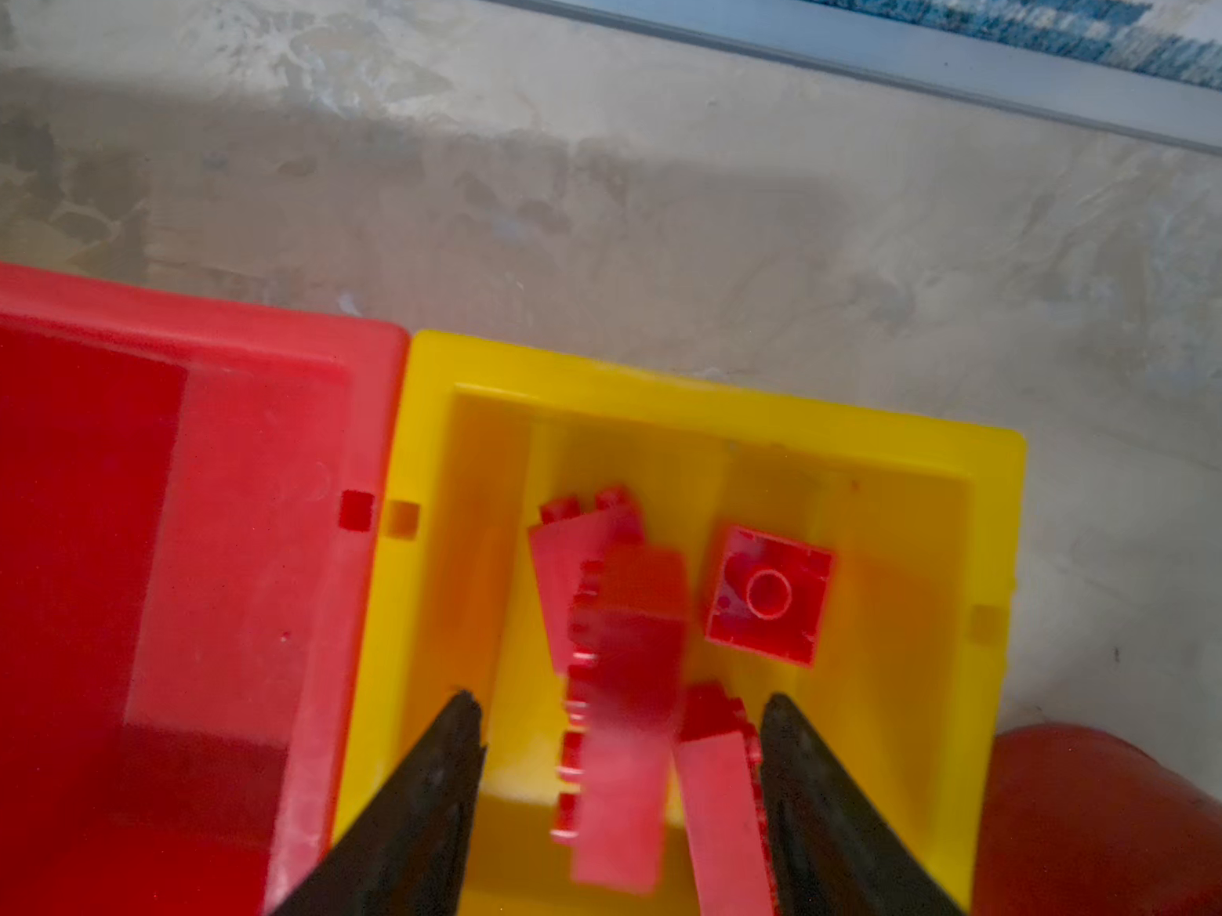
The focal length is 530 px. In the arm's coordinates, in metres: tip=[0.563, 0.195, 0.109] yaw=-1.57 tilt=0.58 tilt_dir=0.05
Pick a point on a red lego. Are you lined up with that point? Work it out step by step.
Red lego: pixel (767, 594)
Where the gripper would land: (616, 717)
Error right in the picture ~ 0.042 m
Error up in the picture ~ 0.016 m
Picture right, in the arm's axes = (cos(yaw), sin(yaw)) = (cos(-1.57), sin(-1.57)) = (0.001, -1.000)
Picture up, in the arm's axes = (-sin(yaw), cos(yaw)) = (1.000, 0.001)
Move = error right * picture right + error up * picture up = 0.042 * (0.001, -1.000) + 0.016 * (1.000, 0.001) = (0.016, -0.042) m
New position = tip + move = (0.563, 0.195) + (0.016, -0.042) = (0.579, 0.153) m
Distance to move = sqrt(0.016**2 + (-0.042)**2) = 0.045 m
Lined up (within 0.02 m)? 0.045 >= 0.02, so no
